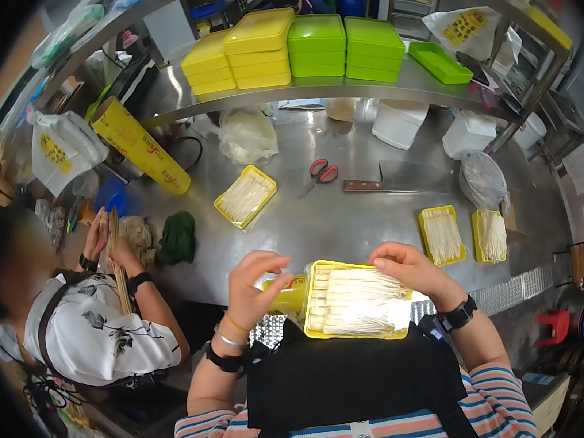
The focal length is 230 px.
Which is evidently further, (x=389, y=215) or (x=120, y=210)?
(x=120, y=210)

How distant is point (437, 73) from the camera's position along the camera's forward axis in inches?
14.60

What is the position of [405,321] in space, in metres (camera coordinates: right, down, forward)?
(0.177, 0.165, 0.297)

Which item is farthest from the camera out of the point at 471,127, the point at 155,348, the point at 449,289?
the point at 471,127

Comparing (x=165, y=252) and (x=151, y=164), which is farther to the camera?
(x=165, y=252)

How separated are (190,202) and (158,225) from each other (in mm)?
143

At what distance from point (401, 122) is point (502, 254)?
1.679ft

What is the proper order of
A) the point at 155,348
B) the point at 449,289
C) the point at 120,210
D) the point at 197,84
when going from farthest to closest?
the point at 120,210
the point at 197,84
the point at 155,348
the point at 449,289

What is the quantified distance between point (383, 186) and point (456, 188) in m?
0.284

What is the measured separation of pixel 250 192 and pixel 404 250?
448 mm

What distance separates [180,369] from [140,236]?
440 mm

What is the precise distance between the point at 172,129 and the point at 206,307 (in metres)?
0.720

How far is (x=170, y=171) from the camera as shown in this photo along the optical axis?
1.983 ft

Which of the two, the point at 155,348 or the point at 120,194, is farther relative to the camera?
the point at 120,194

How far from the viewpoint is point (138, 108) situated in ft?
1.611

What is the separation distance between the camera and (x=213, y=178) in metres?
0.730

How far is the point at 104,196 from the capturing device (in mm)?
723

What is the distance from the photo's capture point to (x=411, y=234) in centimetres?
56.5

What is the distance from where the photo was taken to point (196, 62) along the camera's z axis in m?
0.356

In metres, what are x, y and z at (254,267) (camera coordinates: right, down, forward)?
(-0.052, 0.066, 0.302)

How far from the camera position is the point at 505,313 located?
89.2 centimetres

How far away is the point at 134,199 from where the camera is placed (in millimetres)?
709

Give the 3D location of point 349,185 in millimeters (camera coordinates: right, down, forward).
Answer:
(165, -95, 623)
